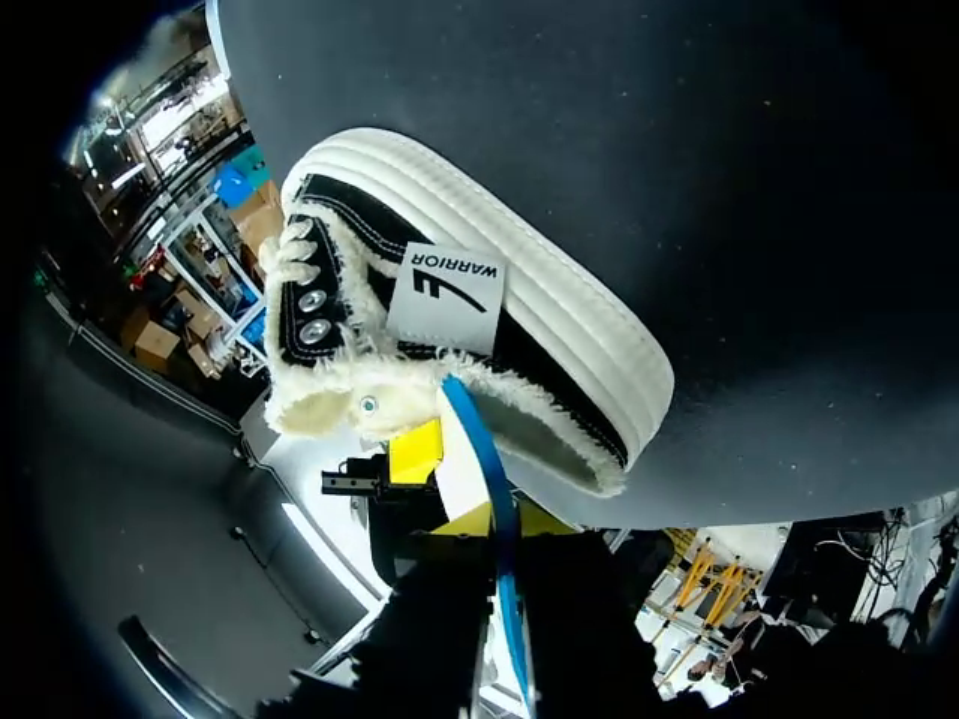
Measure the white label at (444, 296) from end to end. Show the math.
Actual size ≈ 3.7 cm
Edges: (394, 288), (501, 307)
Apparent size = √((501 - 394)² + (307 - 288)²) = 109 px
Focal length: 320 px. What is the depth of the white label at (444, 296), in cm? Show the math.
Depth = focal length · actual size / apparent size = 320 · 3.7 / 109 = 10.9 cm
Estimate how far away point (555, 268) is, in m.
0.11
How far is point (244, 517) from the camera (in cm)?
235.5
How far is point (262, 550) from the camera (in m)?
2.24
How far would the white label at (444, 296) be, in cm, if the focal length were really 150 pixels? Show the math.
Depth = focal length · actual size / apparent size = 150 · 3.7 / 109 = 5.1 cm
